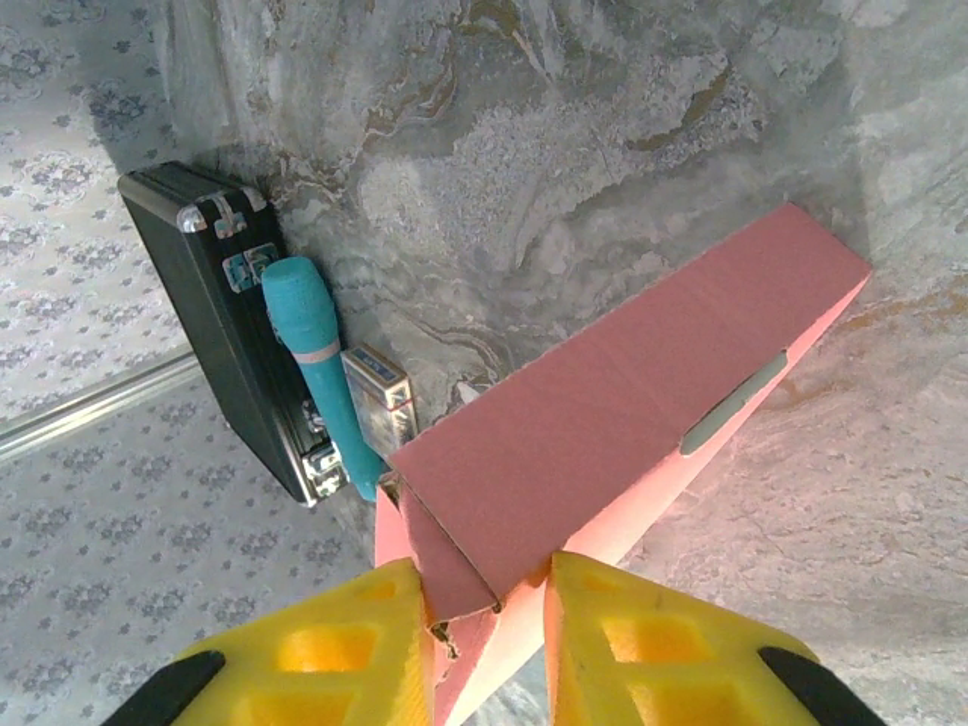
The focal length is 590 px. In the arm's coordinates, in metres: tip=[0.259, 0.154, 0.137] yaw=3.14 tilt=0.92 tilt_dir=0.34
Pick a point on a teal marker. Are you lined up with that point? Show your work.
Teal marker: at (318, 356)
Spot straight below the gripper: (503, 578)
Error right in the image ≈ -0.299 m
Error up in the image ≈ -0.187 m, after correcting for the viewing angle (in raw pixels, the point is above the landing spot)
Image right, in the arm's axes = (cos(yaw), sin(yaw)) = (cos(3.14), sin(3.14)) = (-1.000, 0.002)
Image up, in the arm's axes = (-sin(yaw), cos(yaw)) = (-0.002, -1.000)
Move = error right × image right + error up × image up = -0.299 × (-1.000, 0.002) + (-0.187) × (-0.002, -1.000) = (0.299, 0.186) m
New position = tip + move = (0.259, 0.154) + (0.299, 0.186) = (0.558, 0.340) m
Length of the move = √(0.299² + 0.186²) = 0.352 m
Lined up (within 0.02 m)? 0.352 ≥ 0.02, so no
